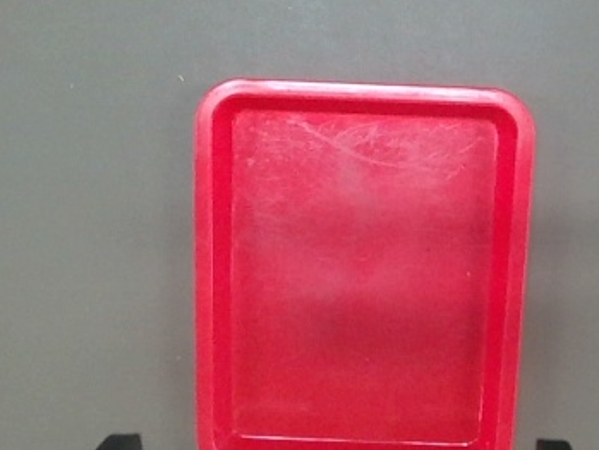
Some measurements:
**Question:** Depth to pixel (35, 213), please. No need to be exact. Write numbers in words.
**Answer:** Fifty-nine centimetres.

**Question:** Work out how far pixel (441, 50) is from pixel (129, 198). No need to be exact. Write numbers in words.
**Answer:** Twenty-nine centimetres.

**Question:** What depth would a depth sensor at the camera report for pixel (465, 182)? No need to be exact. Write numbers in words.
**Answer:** Fifty-four centimetres.

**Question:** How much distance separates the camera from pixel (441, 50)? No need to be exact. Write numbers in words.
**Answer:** Fifty-two centimetres.

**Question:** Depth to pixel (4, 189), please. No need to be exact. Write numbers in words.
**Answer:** Fifty-nine centimetres.

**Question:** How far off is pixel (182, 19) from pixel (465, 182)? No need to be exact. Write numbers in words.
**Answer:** Twenty-six centimetres.

